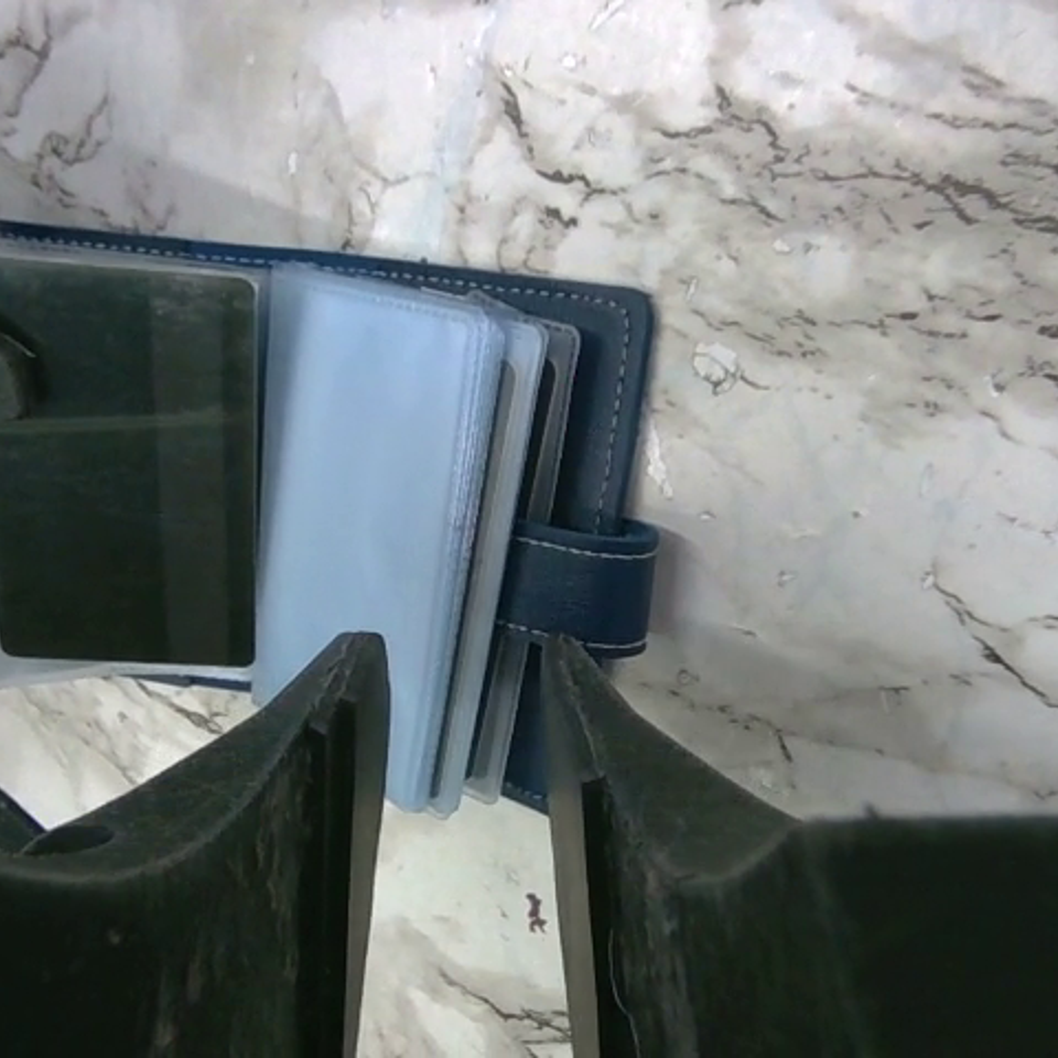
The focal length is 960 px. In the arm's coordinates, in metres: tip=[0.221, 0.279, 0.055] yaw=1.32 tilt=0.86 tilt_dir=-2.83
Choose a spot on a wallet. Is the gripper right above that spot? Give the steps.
Wallet: at (538, 523)
Where the gripper would land: (535, 621)
Error right in the picture ≈ -0.001 m
Error up in the picture ≈ 0.017 m
Picture right, in the arm's axes = (cos(yaw), sin(yaw)) = (cos(1.32), sin(1.32)) = (0.248, 0.969)
Picture up, in the arm's axes = (-sin(yaw), cos(yaw)) = (-0.969, 0.248)
Move = error right × picture right + error up × picture up = -0.001 × (0.248, 0.969) + 0.017 × (-0.969, 0.248) = (-0.017, 0.003) m
New position = tip + move = (0.221, 0.279) + (-0.017, 0.003) = (0.204, 0.282) m
Length of the move = √((-0.017)² + 0.003²) = 0.017 m
Lined up (within 0.02 m)? 0.017 < 0.02, so yes
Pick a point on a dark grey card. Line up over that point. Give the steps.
Dark grey card: at (115, 479)
Where the gripper would land: (535, 621)
Error right in the picture ≈ -0.079 m
Error up in the picture ≈ 0.024 m
Picture right, in the arm's axes = (cos(yaw), sin(yaw)) = (cos(1.32), sin(1.32)) = (0.248, 0.969)
Picture up, in the arm's axes = (-sin(yaw), cos(yaw)) = (-0.969, 0.248)
Move = error right × picture right + error up × picture up = -0.079 × (0.248, 0.969) + 0.024 × (-0.969, 0.248) = (-0.043, -0.071) m
New position = tip + move = (0.221, 0.279) + (-0.043, -0.071) = (0.178, 0.208) m
Length of the move = √((-0.043)² + (-0.071)²) = 0.083 m
Lined up before the move (within 0.02 m)? 0.083 ≥ 0.02, so no
